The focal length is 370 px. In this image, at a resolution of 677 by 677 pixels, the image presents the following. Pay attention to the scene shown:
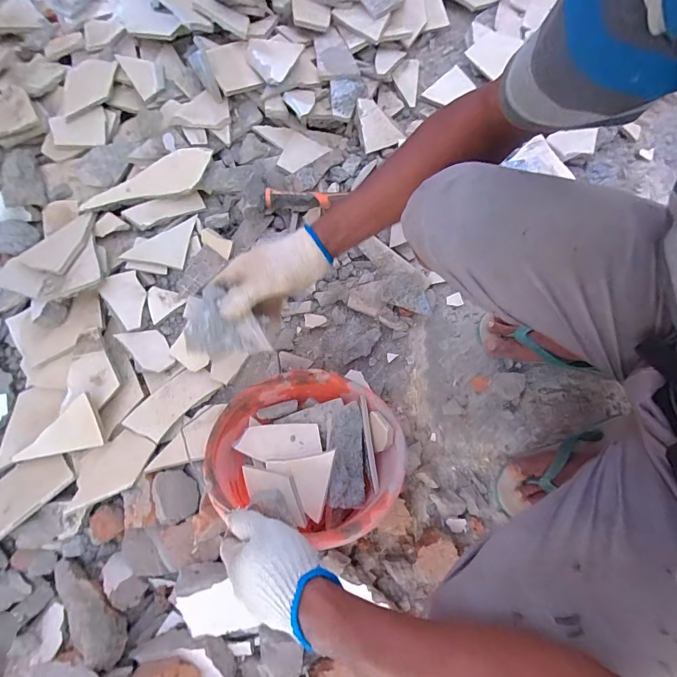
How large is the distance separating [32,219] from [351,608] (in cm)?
76.8

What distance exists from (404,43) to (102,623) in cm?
116.2

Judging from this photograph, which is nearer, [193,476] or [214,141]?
[193,476]

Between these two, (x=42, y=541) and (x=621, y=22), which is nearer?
(x=621, y=22)

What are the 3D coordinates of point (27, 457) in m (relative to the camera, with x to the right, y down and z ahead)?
(-0.493, 0.188, 0.584)

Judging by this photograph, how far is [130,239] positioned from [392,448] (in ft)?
1.887

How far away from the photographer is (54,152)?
633mm

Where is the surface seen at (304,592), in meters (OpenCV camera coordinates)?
(-0.028, 0.209, 0.304)

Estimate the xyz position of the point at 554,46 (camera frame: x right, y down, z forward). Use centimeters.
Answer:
(17.0, -22.9, 29.0)

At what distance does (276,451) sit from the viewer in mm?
504

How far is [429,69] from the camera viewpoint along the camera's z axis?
0.841 m

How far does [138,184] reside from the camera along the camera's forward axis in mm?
631

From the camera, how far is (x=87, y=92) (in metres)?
0.644

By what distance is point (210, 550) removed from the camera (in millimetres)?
550

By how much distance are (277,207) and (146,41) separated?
355 millimetres

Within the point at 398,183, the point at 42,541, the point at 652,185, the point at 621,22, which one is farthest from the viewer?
the point at 652,185

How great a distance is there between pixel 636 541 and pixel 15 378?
876mm

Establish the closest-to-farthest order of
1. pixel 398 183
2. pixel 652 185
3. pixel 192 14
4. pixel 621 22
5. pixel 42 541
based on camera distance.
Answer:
pixel 621 22 < pixel 398 183 < pixel 42 541 < pixel 192 14 < pixel 652 185

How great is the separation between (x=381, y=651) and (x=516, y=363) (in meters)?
0.537

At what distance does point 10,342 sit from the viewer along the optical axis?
642 millimetres

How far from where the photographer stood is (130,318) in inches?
24.96

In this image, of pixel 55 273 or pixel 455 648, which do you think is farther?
pixel 55 273

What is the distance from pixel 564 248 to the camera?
35.1 cm
